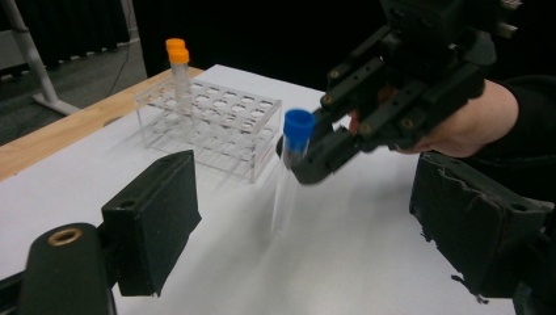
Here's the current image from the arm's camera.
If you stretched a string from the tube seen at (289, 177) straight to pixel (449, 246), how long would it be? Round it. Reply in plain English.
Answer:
I get 0.11m.
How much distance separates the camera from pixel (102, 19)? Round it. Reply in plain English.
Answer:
The depth is 2.10m.
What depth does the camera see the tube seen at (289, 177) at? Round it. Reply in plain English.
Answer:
0.18m, roughly.
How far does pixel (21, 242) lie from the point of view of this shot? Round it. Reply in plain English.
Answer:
Somewhere near 0.25m.
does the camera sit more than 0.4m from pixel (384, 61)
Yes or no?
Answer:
no
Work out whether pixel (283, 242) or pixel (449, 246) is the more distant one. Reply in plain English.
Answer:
It's pixel (283, 242).
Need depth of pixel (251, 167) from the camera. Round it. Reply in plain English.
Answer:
That's 0.35m.
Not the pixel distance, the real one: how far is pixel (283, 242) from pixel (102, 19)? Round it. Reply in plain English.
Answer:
Approximately 2.51m.
